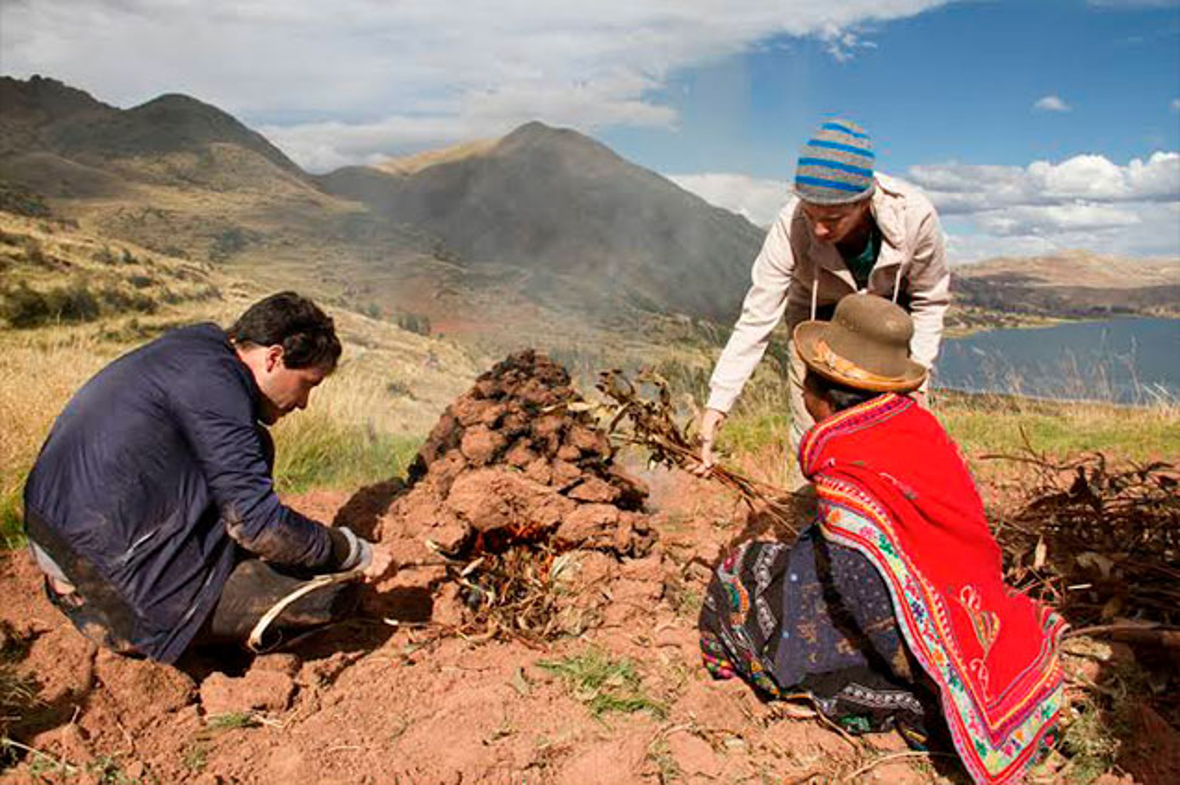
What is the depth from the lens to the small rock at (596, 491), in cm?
379.3
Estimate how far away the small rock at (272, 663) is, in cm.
297.7
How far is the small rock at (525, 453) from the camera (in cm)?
380.3
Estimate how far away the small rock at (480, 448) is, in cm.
384.0
